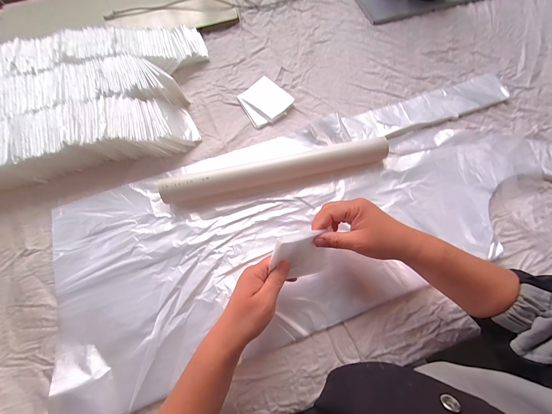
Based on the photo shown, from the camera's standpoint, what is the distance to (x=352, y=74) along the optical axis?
1.618 ft

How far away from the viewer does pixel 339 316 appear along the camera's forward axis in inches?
12.93

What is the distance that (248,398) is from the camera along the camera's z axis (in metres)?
0.299

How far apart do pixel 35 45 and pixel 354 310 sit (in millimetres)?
702

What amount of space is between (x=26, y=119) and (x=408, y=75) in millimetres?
682

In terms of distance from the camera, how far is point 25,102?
391 mm

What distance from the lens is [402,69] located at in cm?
49.9

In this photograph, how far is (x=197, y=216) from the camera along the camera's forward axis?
0.380 m

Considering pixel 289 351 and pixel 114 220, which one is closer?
pixel 289 351

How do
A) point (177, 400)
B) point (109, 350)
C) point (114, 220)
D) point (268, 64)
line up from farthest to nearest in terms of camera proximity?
point (268, 64) → point (114, 220) → point (109, 350) → point (177, 400)

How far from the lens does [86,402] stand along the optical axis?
0.284 m

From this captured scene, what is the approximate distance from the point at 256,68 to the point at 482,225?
1.621ft

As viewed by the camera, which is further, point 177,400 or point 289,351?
point 289,351

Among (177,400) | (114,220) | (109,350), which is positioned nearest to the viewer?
(177,400)

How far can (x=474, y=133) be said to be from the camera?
424 millimetres

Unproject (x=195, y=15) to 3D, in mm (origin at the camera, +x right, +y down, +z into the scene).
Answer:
(-182, -435, 549)

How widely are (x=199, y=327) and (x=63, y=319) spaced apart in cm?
18.5

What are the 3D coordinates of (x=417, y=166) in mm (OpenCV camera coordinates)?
(235, -66, 400)

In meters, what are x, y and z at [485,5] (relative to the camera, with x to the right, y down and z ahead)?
(0.485, -0.468, 0.560)

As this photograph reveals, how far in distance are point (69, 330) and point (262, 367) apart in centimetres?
26.3

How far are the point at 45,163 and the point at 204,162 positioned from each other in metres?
0.239

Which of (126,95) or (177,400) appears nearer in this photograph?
(177,400)

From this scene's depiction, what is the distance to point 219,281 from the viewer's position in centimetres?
34.5
